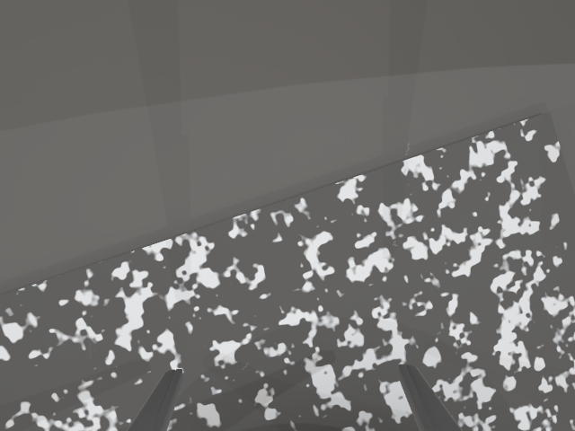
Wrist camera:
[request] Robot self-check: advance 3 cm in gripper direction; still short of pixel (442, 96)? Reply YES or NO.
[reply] YES
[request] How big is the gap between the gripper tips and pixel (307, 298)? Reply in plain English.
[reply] Pixel (307, 298) sits 2.8 cm from the gripper's fingertips.
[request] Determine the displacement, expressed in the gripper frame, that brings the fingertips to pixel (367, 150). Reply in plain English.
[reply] In the tool frame, pixel (367, 150) is offset from the fingertips by 2.9 cm to the right, 6.2 cm up and 4.4 cm forward.
